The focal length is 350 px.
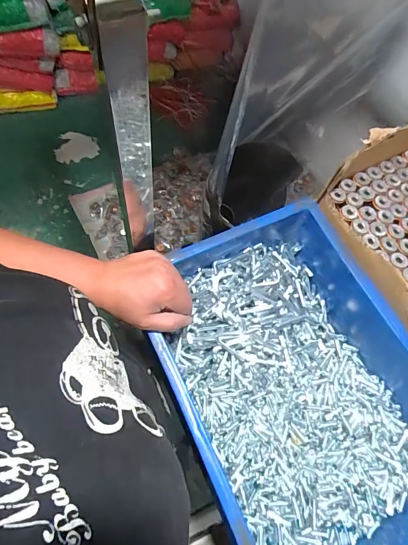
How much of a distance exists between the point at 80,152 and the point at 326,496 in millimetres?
1746

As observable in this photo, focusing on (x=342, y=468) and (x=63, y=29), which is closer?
(x=342, y=468)

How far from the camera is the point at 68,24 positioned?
1415mm

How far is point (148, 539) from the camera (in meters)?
0.217

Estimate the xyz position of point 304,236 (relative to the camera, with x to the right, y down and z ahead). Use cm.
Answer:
(15.4, -5.7, 54.9)

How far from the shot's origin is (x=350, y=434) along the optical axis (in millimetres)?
488

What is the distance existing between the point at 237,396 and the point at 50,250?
31.5 centimetres

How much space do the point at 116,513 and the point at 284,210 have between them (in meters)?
0.402

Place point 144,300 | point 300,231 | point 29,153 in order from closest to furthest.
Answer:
point 144,300
point 300,231
point 29,153

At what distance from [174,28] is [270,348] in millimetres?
2056

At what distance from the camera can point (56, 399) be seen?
23.0 centimetres

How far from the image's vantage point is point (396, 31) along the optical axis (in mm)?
1010

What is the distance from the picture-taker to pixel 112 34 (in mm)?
315

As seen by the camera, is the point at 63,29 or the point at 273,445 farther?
the point at 63,29

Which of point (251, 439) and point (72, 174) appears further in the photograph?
point (72, 174)

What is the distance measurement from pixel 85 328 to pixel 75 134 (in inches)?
70.85

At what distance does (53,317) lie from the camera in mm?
261

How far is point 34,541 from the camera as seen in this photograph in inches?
6.87

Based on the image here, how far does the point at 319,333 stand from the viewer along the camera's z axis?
1.832 feet

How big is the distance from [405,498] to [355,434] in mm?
81

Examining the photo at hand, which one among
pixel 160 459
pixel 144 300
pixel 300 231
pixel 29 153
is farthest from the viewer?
pixel 29 153

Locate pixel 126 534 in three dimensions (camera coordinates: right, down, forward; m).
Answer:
(-0.045, 0.150, 0.209)

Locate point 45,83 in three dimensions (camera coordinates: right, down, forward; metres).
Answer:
(-0.834, -0.992, 1.718)
